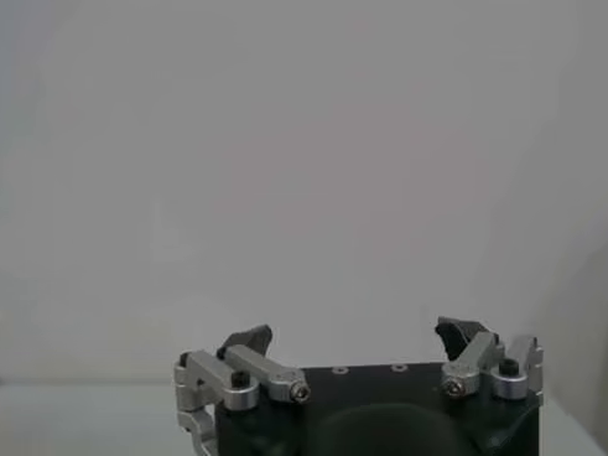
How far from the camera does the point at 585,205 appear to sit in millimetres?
455

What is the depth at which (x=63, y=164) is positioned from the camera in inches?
20.98

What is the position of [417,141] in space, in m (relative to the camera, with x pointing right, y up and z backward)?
(0.134, 0.101, -0.472)

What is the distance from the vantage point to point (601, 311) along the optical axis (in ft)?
1.544

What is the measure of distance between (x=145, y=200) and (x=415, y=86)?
14.03 inches

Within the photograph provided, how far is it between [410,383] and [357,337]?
0.383 metres

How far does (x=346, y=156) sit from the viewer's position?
48.6cm

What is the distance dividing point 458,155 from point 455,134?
0.025m

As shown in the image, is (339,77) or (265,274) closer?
(339,77)

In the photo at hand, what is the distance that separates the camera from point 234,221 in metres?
0.517

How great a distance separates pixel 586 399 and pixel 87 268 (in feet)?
2.190

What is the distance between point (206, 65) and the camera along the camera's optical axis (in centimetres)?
49.3

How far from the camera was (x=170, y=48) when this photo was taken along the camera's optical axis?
496 millimetres

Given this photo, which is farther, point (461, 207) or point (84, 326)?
point (84, 326)

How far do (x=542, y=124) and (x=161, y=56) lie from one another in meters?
0.453

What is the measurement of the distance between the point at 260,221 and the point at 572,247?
38.0 centimetres

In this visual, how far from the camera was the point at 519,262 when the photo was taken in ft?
1.564

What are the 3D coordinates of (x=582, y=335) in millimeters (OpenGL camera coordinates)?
(347, -133, -478)

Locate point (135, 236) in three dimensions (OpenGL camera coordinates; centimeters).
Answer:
(-21.4, -1.1, -53.6)

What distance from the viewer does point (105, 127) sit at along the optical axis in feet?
1.705
